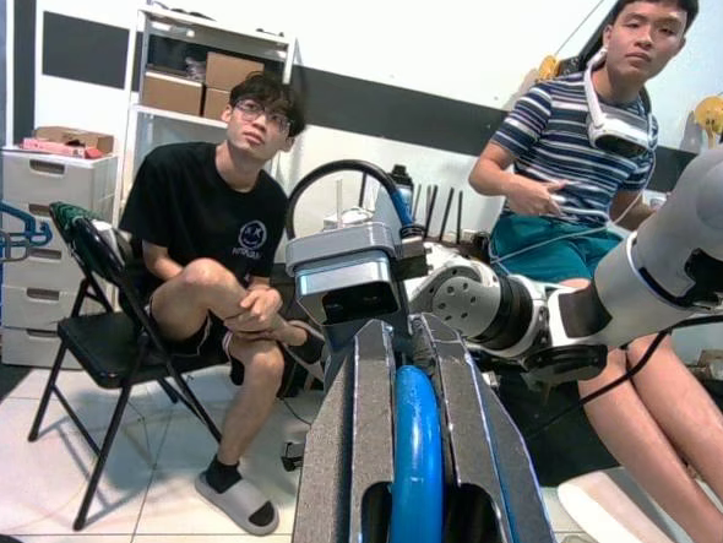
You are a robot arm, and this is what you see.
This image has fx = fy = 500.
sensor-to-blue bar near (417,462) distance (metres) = 0.07
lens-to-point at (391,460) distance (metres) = 0.07
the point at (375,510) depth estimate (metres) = 0.07
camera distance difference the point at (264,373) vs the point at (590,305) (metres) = 0.86
